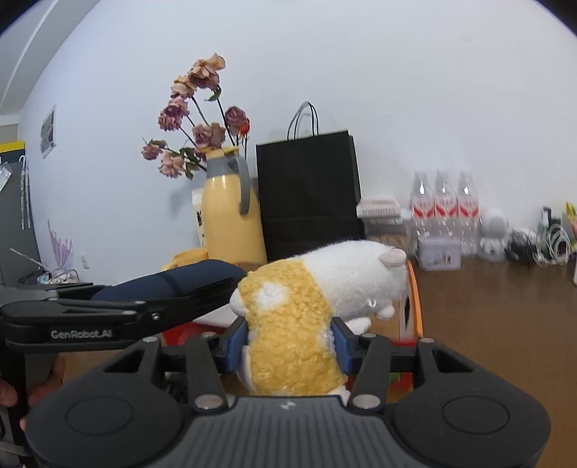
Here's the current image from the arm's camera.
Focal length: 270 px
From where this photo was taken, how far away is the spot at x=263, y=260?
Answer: 63.7 cm
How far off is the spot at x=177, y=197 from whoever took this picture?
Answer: 92.4 cm
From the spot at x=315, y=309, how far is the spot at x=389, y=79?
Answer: 72.3 cm
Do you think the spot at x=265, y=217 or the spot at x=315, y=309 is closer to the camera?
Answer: The spot at x=315, y=309
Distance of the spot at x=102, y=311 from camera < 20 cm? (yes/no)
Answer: Yes
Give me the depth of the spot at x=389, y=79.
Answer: 56.7 cm
